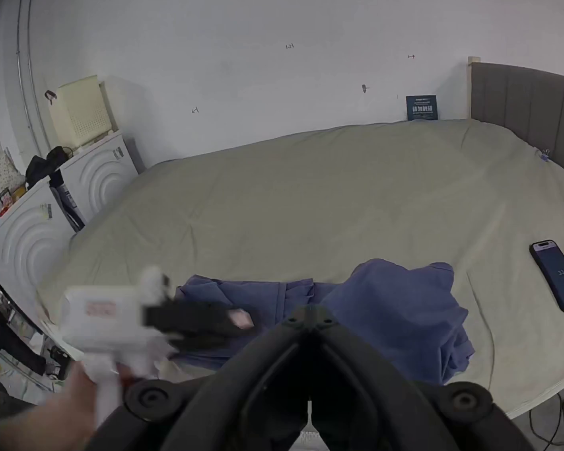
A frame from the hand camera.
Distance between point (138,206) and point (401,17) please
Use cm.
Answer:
149.3cm.
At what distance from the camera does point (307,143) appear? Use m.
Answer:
0.931m.
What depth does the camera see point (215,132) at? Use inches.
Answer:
49.9in.
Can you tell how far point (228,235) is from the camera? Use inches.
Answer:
20.1in.
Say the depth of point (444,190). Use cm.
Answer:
41.9cm.
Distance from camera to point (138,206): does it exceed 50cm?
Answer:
Yes.
